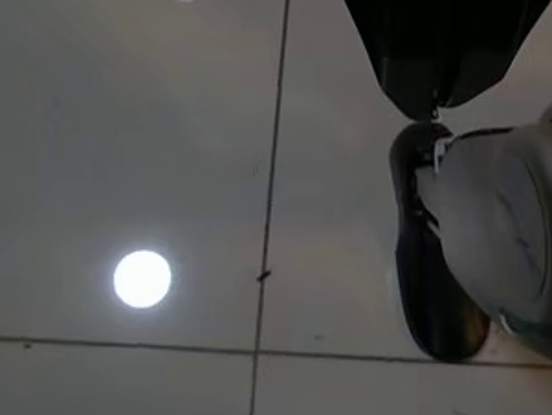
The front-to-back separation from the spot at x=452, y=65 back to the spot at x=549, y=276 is 5.3 inches.
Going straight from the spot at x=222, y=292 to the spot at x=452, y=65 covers 19.9 inches.
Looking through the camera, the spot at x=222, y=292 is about 22.8 inches away.
